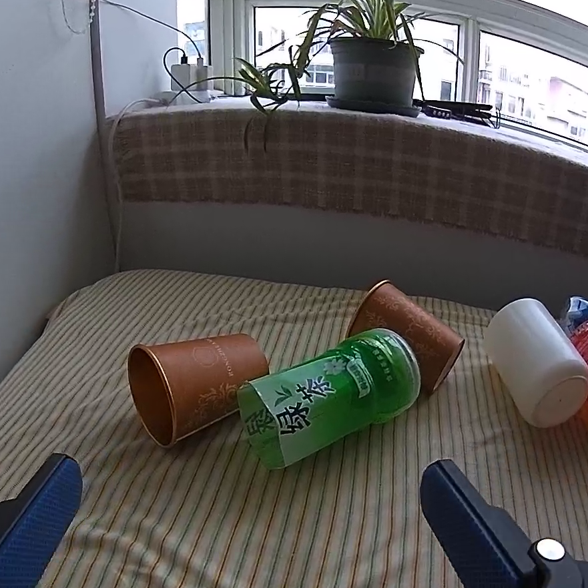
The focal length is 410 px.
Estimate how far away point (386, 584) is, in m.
0.192
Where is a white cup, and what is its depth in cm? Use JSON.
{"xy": [538, 371], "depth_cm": 25.5}
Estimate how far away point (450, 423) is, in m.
0.290
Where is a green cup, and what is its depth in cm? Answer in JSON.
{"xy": [330, 400], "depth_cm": 24.1}
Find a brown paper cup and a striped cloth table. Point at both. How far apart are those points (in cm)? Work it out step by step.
Brown paper cup: at (193, 384), depth ~ 25.2 cm
Striped cloth table: at (246, 576), depth ~ 20.2 cm
Difference in the image plane ~ 10.9 cm
Depth difference = 25.2 - 20.2 = 5.0 cm
Straight-line distance = sqrt(difference in the image plane**2 + depth difference**2) = sqrt(10.9**2 + 5.0**2) = 12.0 cm
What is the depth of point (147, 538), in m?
0.220
